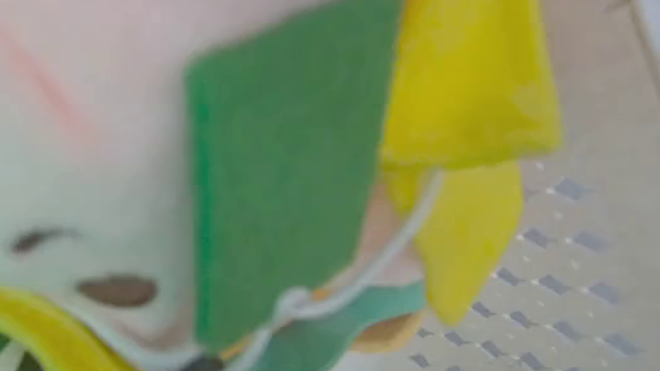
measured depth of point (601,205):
6.0 in
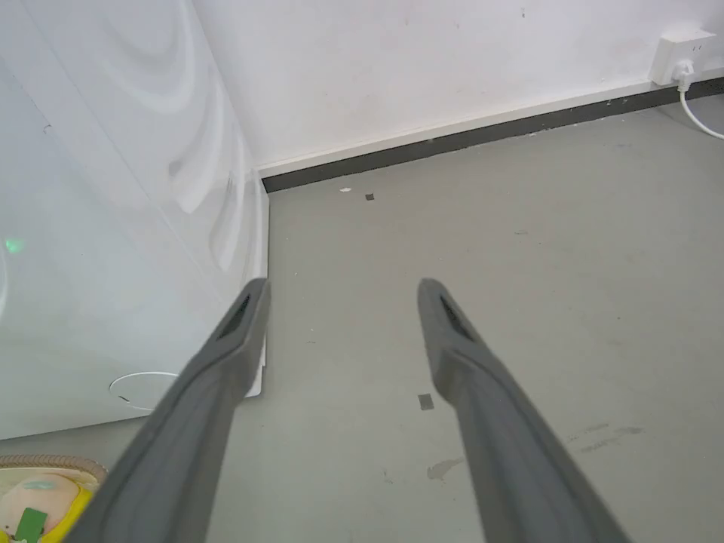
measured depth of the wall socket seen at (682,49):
29.1 in
